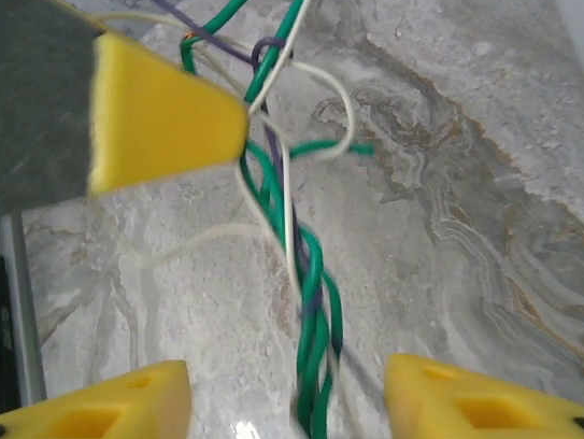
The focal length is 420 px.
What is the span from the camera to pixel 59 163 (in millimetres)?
91

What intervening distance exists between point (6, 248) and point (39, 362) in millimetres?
155

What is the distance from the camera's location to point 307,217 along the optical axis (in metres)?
0.254

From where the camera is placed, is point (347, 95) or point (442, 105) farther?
point (347, 95)

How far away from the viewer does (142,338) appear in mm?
267

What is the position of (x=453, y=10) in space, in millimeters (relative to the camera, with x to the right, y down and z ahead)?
(108, -140, 281)

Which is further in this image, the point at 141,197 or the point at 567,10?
the point at 141,197

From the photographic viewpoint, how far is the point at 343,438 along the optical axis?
0.187 metres

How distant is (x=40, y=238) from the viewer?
0.379m

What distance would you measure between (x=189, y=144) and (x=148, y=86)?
0.053 feet

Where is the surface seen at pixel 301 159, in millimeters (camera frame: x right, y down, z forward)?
(6, -40, 279)

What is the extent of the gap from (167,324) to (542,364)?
0.666ft

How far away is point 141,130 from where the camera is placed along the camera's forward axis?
9.3 cm

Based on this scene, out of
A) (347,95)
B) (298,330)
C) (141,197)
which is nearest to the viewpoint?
(298,330)

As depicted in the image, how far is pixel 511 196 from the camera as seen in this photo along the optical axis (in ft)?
0.673

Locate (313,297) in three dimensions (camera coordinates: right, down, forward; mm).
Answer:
(5, 19, 102)

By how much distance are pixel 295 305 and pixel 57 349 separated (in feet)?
0.625

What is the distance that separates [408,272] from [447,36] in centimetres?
16.4

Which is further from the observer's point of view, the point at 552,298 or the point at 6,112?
the point at 552,298

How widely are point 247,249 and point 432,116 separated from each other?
0.137 metres

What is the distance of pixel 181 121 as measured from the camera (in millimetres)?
98

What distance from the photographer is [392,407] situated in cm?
9.1

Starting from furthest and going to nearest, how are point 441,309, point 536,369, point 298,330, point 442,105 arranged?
point 442,105 → point 298,330 → point 441,309 → point 536,369
